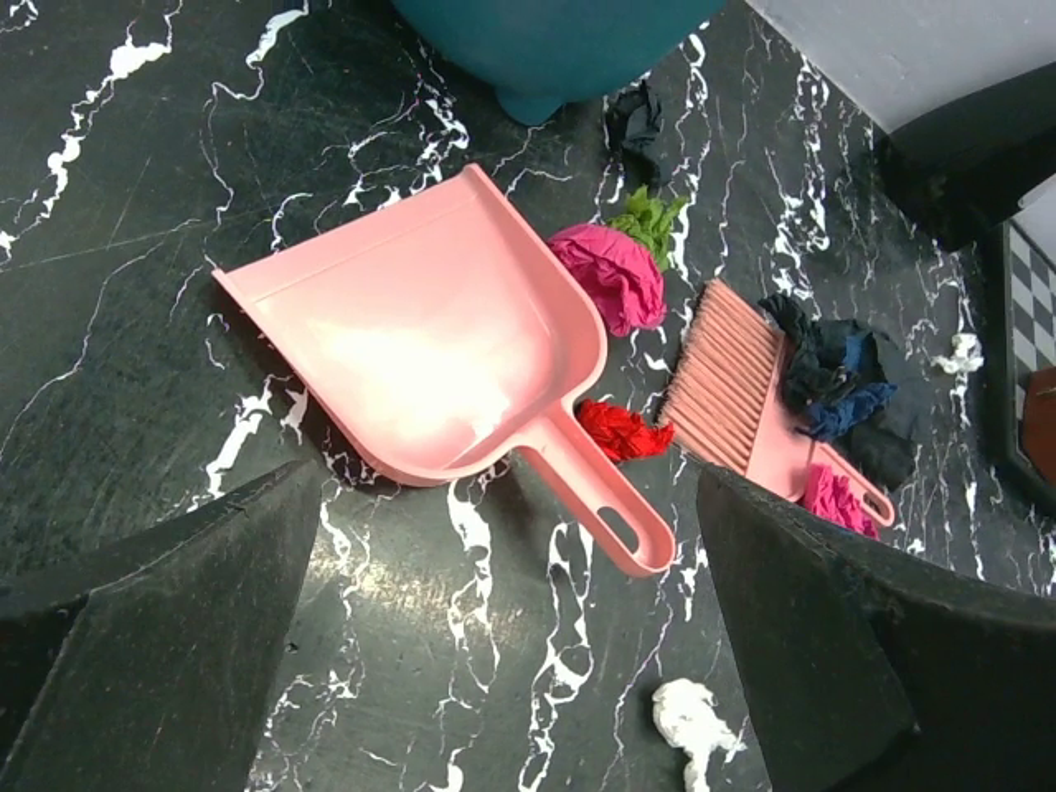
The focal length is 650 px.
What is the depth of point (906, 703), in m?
0.071
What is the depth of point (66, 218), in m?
0.235
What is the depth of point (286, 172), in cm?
28.6
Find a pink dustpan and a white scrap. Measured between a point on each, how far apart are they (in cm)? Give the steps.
Pink dustpan: pixel (431, 322), depth ≈ 29.9 cm
White scrap: pixel (687, 721), depth ≈ 29.0 cm
Difference in the image plane ≈ 21.6 cm
Depth difference = 29.9 − 29.0 = 0.9 cm
Distance = √(difference in the image plane² + depth difference²) = √(21.6² + 0.9²) = 21.6 cm
